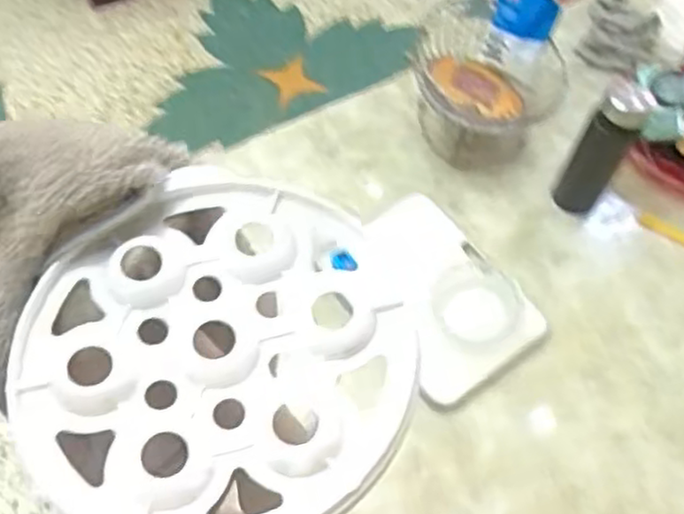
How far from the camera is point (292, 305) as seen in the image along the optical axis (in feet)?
0.895

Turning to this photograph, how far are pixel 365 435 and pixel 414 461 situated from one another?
69.1 centimetres

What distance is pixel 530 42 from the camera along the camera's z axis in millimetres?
1159

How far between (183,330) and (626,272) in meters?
0.969

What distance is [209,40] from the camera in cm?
201.3

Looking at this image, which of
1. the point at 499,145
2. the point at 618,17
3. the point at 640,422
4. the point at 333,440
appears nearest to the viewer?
the point at 333,440

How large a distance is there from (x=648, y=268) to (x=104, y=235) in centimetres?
100.4

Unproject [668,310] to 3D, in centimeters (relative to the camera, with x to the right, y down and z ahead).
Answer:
(49.2, 8.1, 106.5)

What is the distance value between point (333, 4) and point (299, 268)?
1.958m

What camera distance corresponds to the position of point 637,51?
133.0 centimetres

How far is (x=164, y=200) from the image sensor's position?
29.9 centimetres

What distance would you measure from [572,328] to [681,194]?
341mm

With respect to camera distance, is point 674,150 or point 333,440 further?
point 674,150

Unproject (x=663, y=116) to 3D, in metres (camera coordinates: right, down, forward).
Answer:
(0.540, -0.235, 1.196)

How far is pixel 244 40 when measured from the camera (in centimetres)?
209.4

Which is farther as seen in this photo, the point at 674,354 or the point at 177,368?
the point at 674,354

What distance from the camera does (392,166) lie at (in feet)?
3.865

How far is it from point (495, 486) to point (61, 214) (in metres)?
0.767

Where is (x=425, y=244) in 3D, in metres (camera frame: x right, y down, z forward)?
(0.121, -0.018, 1.027)

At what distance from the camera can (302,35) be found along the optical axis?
2.116m

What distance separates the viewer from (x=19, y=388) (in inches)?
9.95

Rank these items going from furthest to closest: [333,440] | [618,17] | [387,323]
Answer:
[618,17] > [387,323] > [333,440]
